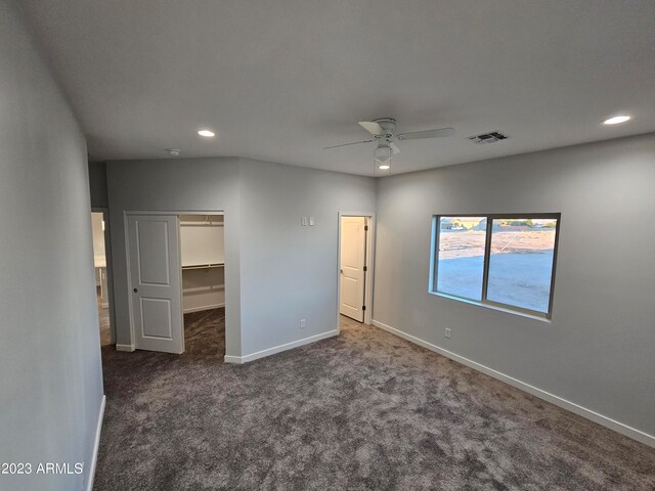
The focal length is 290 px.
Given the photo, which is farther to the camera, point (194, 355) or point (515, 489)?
point (194, 355)

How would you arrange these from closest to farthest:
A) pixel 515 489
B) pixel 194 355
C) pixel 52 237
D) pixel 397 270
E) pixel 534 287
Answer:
pixel 52 237 → pixel 515 489 → pixel 534 287 → pixel 194 355 → pixel 397 270

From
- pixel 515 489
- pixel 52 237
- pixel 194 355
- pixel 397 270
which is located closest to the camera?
pixel 52 237

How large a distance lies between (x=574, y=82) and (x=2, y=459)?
9.42 ft

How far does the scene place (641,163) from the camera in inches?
97.2

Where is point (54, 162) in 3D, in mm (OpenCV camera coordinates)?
(-1466, -448, 1551)

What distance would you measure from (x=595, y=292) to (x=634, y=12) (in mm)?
2526

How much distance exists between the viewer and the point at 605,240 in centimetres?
267

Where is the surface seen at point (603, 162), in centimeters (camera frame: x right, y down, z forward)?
(255, -77, 266)

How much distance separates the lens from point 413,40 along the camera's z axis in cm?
129

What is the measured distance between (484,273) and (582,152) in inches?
63.9

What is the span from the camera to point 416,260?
172 inches

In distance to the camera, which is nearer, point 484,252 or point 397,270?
point 484,252

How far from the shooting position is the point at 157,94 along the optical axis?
1.83 metres

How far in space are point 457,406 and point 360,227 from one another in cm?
304

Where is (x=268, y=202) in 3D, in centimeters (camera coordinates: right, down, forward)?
(-77, -57, 379)

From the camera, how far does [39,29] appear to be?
4.01 feet

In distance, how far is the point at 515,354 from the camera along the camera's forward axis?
10.9 feet

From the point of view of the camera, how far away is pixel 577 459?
2.30 m

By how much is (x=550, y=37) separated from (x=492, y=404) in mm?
3166

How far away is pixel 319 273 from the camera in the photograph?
4.41 m

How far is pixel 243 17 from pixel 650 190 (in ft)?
11.0

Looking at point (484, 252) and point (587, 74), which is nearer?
point (587, 74)
